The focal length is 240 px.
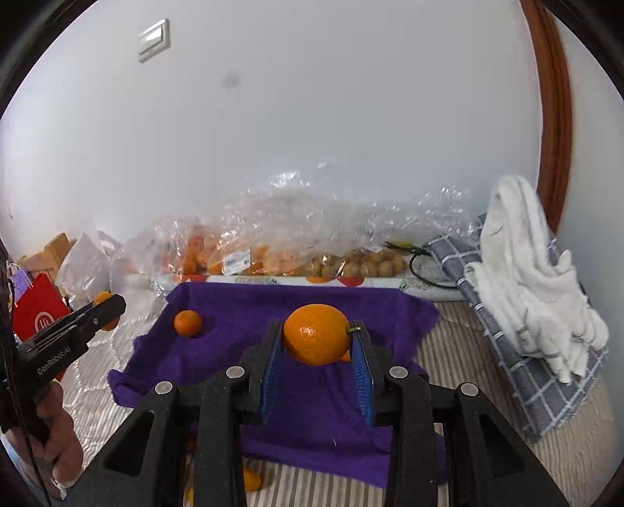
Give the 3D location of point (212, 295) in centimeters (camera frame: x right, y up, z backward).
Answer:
(-15.6, -4.5, -33.6)

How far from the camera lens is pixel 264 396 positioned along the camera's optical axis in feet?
0.227

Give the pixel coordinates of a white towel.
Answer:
(527,273)

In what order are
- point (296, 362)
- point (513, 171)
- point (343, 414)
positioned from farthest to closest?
point (513, 171) → point (296, 362) → point (343, 414)

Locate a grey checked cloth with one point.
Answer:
(546,390)

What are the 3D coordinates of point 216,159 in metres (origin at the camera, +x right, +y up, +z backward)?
(-0.188, 0.198, -0.393)

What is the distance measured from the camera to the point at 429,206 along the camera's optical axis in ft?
0.958

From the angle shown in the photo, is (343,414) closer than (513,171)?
Yes

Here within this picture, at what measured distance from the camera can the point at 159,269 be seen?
381 millimetres

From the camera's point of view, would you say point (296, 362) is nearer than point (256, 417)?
No

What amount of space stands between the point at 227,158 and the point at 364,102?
0.854 ft

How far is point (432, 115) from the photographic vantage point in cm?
31.2

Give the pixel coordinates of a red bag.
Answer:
(36,312)

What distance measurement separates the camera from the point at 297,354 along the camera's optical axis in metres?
0.106

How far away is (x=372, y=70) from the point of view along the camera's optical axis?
0.284m

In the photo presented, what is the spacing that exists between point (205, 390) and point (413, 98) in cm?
43.9

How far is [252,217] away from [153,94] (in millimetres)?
359

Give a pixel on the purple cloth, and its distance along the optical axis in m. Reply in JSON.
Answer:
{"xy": [242, 312], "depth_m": 0.327}

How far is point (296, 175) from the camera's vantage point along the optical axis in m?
0.349

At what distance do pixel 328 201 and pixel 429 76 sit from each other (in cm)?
28.7

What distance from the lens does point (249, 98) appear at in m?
0.326
